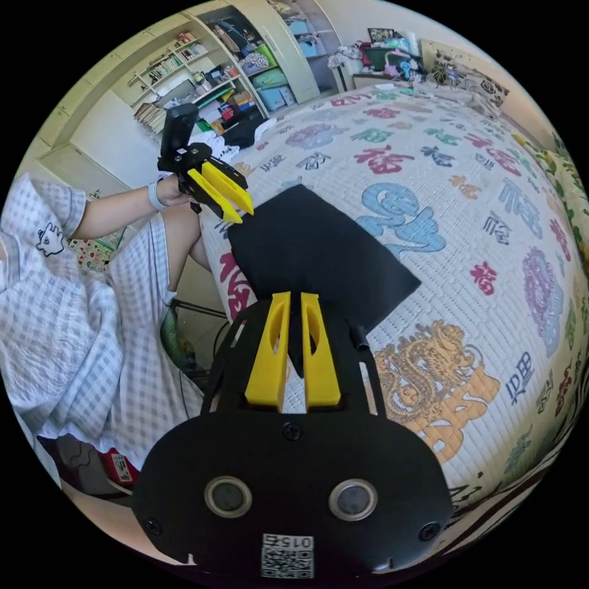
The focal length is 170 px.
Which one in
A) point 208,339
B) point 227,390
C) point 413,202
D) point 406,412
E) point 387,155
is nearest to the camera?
point 227,390

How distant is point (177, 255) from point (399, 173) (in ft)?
1.81

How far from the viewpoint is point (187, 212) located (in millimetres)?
418

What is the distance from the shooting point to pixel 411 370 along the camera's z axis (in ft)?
0.53

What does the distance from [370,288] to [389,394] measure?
0.412ft

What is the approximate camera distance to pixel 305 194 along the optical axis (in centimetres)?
25.8

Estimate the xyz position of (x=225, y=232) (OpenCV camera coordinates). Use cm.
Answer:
(-15.1, -14.2, 33.9)

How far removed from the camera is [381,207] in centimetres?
22.8

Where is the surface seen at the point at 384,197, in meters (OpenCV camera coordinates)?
(0.146, -0.163, 0.229)

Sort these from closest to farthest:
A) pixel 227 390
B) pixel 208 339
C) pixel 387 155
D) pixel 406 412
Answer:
pixel 227 390 < pixel 406 412 < pixel 387 155 < pixel 208 339

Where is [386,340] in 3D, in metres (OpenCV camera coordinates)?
(0.107, 0.049, 0.181)

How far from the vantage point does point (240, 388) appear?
62 millimetres

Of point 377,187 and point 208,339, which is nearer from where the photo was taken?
point 377,187

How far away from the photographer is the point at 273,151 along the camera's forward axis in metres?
0.40

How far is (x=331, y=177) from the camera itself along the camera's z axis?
0.28 metres

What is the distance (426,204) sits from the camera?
199mm

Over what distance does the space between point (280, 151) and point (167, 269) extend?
0.45 metres

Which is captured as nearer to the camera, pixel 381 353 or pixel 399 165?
pixel 381 353

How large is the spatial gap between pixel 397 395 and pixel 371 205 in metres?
0.27

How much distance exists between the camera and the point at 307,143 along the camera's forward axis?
35.1cm

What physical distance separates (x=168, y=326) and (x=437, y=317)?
50.8cm

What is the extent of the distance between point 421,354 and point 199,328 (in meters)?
1.19
